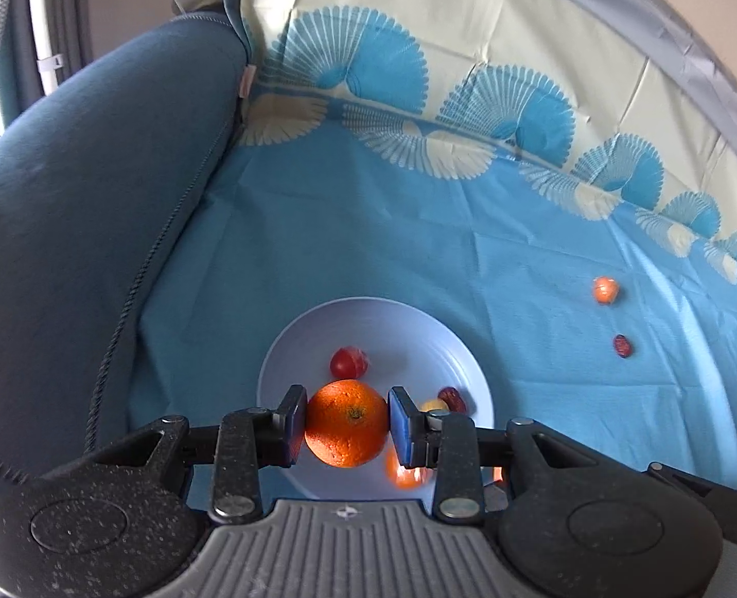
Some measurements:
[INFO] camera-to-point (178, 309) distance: 31.3cm.
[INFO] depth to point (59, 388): 17.1cm.
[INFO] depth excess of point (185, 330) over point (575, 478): 23.8cm.
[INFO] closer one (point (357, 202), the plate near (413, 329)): The plate near (413, 329).
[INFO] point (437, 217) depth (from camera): 48.6cm.
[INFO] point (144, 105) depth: 28.4cm.
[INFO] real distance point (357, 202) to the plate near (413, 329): 19.6cm.
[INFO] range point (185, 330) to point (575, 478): 31.1cm.
